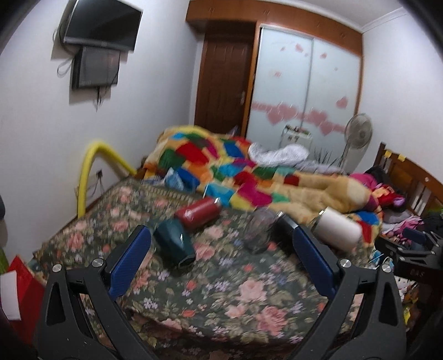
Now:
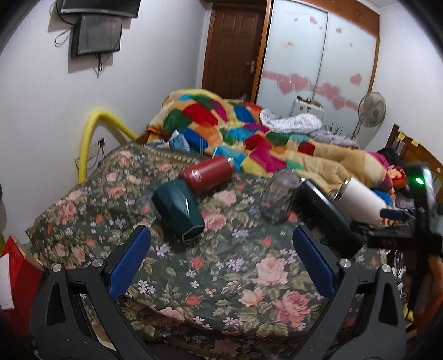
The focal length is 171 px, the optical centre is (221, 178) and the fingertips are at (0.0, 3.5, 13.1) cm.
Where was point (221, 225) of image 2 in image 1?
[210, 255]
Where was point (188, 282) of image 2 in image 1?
[184, 299]
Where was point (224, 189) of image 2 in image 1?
[213, 224]
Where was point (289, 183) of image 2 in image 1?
[267, 219]
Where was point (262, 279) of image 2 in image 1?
[244, 297]
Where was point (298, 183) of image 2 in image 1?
[274, 219]
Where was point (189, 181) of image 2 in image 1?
[183, 220]
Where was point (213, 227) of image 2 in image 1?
[203, 256]
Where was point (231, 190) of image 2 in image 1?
[219, 225]
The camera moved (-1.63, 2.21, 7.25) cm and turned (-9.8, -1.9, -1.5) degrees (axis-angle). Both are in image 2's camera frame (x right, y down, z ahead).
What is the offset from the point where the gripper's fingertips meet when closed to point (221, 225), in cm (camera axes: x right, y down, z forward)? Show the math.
Match in image 1: (210, 255)
Lens distortion: small
Corrected for the turn = (210, 255) rotated by (9.8, 1.9, 1.5) degrees = (215, 222)
Parallax in x = 215 - 221 = -6 px, too small to triangulate
Depth by eye ≈ 30.7 cm
Right of the camera ≈ 0.0 cm
Down from the camera ≈ 8.7 cm
Offset = (right, down, depth) - fingertips = (0.0, 8.7, 30.7) - (0.0, 3.5, 13.1) = (0.0, 5.2, 17.6) cm
Between the fingers? no
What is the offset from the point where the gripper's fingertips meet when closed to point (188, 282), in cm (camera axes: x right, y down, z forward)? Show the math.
Match in image 1: (184, 299)
Lens distortion: too large to triangulate
Depth by eye ≈ 21.7 cm
Right of the camera ≈ -5.0 cm
Down from the camera ≈ 15.5 cm
Offset = (right, down, depth) - fingertips = (-5.0, 15.5, 21.7) - (0.0, 3.5, 13.1) = (-5.0, 12.0, 8.6) cm
Between the fingers? no
